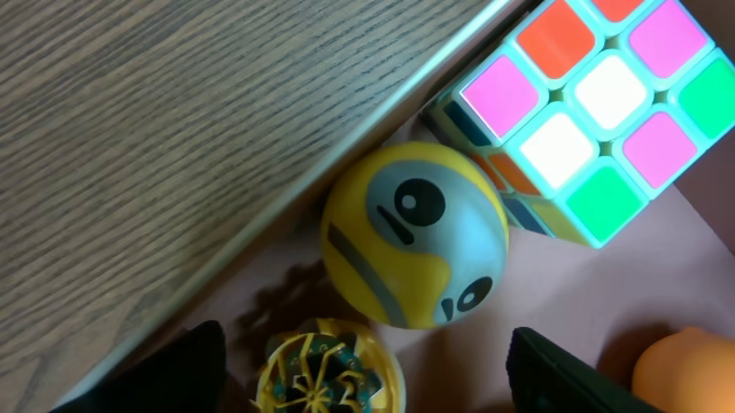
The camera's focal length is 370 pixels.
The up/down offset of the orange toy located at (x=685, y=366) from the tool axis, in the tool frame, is 3.8 cm down.
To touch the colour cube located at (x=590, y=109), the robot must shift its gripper 5.6 cm to the right, 5.4 cm up and 2.3 cm forward.
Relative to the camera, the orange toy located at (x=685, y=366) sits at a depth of 13.3 cm.
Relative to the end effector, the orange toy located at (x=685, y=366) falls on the right.
